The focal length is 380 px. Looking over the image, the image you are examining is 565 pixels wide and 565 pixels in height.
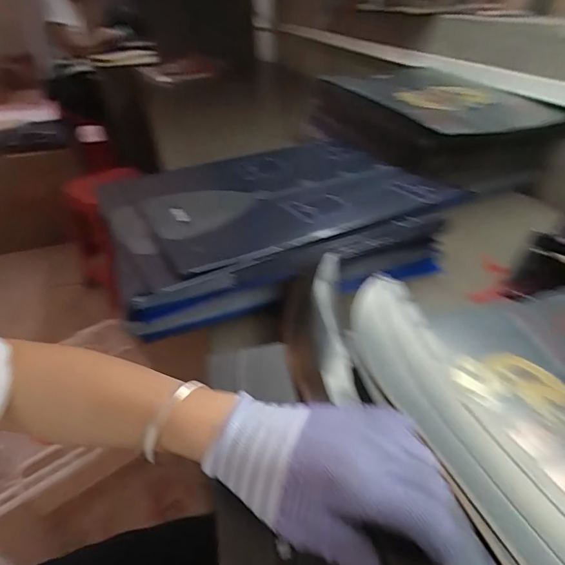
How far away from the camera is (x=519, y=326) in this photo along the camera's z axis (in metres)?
0.35

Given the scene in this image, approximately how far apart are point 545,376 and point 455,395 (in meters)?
0.08

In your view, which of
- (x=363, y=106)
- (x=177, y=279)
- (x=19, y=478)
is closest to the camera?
(x=177, y=279)

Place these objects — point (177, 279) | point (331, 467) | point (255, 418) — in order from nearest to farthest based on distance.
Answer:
point (331, 467), point (255, 418), point (177, 279)

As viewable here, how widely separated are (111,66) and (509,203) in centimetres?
246.5

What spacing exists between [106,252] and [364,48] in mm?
1467

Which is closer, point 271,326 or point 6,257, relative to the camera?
point 271,326

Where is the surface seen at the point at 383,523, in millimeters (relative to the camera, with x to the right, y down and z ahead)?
(50, 119, 190)

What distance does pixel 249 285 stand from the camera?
1.357 feet

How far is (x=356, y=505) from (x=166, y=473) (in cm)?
109.4

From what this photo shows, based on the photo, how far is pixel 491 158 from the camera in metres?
0.63

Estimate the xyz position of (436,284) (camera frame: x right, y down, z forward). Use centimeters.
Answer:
(20.1, 0.3, 50.3)

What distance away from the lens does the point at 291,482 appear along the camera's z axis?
20.1cm

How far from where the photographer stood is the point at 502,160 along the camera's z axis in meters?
0.64

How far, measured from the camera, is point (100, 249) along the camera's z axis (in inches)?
76.07

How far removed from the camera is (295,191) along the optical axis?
53.3cm

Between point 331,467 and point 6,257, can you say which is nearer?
point 331,467

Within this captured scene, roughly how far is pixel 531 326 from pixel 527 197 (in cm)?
40.8

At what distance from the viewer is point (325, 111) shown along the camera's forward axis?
2.886 ft

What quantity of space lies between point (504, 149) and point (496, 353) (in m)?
0.43

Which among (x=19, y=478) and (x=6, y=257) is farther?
(x=6, y=257)

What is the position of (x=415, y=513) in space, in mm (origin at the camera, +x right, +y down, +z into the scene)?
(64, 111, 185)

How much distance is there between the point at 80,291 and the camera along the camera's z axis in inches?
76.81
